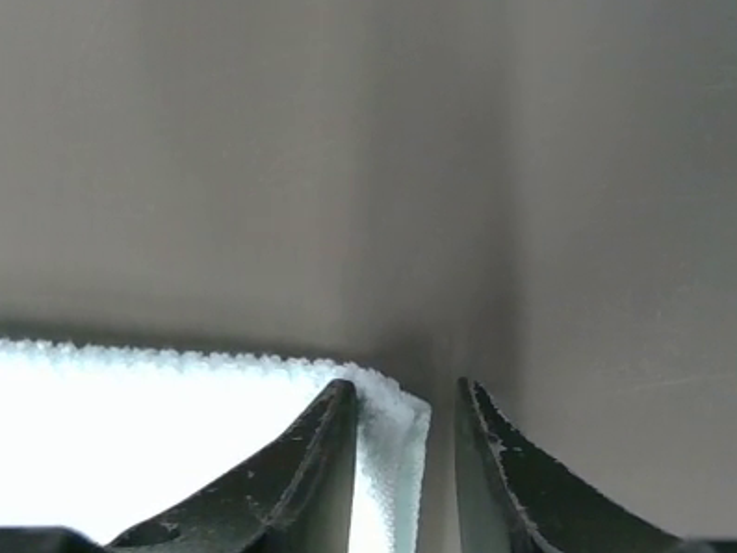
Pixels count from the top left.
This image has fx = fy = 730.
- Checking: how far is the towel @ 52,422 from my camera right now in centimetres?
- The depth is 16.1 cm.
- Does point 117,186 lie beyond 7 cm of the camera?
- yep
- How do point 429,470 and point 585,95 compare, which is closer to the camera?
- Point 585,95 is in front.
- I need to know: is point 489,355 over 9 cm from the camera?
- yep
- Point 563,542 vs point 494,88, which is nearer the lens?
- Going with point 563,542.
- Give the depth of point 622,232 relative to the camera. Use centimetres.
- The camera is 13.8 cm from point 622,232.
